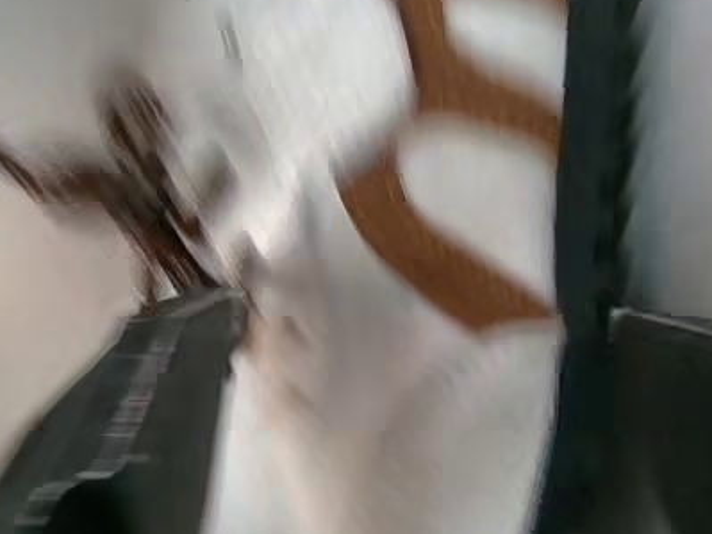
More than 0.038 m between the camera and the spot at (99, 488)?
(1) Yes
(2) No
1

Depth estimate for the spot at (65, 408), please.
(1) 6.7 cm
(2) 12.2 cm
1

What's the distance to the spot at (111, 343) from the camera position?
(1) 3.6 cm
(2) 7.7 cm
2

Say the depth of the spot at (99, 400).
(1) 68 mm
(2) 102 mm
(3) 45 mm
1

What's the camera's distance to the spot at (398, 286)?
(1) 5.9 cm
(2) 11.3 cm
2

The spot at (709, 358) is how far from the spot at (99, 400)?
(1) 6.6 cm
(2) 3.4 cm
1

